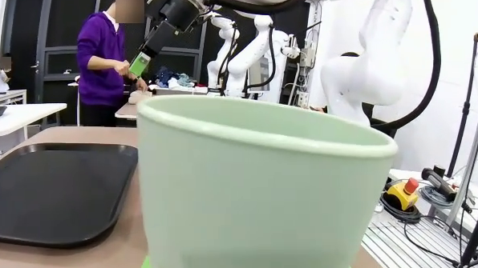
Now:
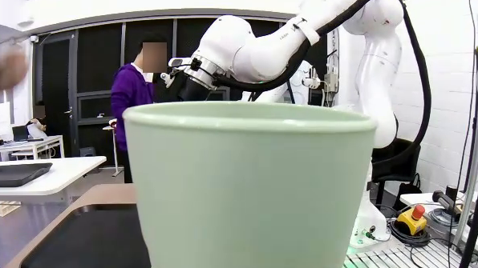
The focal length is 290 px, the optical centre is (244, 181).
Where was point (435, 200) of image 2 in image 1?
[424, 177]
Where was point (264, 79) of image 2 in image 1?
[270, 2]
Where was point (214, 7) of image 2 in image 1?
out of view
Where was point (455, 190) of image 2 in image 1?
[442, 170]
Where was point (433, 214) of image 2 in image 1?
[424, 190]
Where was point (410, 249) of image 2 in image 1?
[402, 225]
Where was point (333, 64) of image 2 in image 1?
[311, 39]
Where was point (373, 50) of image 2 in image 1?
[383, 3]
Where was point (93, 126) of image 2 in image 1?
[59, 82]
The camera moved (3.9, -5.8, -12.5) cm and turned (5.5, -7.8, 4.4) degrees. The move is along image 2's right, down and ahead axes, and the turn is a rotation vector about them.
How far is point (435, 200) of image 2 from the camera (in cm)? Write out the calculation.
Same point in image 1: (424, 177)
Lens distortion: too large to triangulate
Estimated depth: about 93.1 cm
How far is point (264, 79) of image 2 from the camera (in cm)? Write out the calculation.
Same point in image 1: (270, 2)
Lens distortion: too large to triangulate
Estimated depth: about 56.2 cm
